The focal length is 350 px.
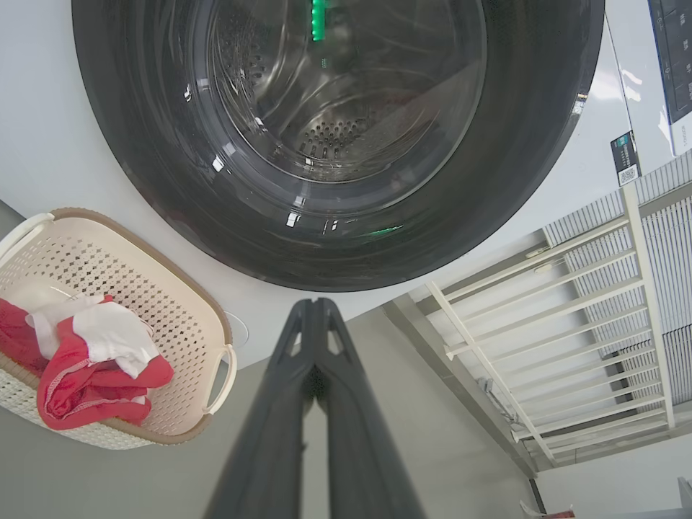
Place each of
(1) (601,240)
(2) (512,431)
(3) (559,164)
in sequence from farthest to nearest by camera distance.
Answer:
(2) (512,431) > (1) (601,240) > (3) (559,164)

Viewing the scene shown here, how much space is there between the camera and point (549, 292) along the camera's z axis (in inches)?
65.74

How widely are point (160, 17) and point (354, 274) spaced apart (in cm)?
36.1

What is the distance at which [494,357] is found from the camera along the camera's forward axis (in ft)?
6.22

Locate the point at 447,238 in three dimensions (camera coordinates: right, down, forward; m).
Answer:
(0.128, -0.025, 0.457)

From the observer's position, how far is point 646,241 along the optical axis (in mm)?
1573

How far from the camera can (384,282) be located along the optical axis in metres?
0.47

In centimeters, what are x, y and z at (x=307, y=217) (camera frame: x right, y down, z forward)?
(-5.2, -5.6, 47.8)

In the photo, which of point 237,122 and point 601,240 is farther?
point 601,240

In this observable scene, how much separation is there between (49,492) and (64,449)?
0.05 m

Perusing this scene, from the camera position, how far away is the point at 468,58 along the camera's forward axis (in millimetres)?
378

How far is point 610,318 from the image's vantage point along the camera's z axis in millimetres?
1722

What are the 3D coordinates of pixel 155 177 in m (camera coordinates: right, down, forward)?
(-0.233, -0.101, 0.415)

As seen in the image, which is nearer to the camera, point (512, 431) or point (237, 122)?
point (237, 122)

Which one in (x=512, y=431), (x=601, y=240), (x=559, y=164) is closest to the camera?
(x=559, y=164)

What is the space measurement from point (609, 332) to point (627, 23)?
1890mm

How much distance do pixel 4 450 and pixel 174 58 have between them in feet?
1.54

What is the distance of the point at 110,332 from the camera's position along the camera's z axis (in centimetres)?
39.0

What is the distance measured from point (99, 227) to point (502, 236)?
1.713 feet

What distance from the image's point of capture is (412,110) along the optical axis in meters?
0.42

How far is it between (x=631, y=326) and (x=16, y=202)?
2.32 m

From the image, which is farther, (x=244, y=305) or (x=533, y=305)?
(x=533, y=305)

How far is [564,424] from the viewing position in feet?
7.12
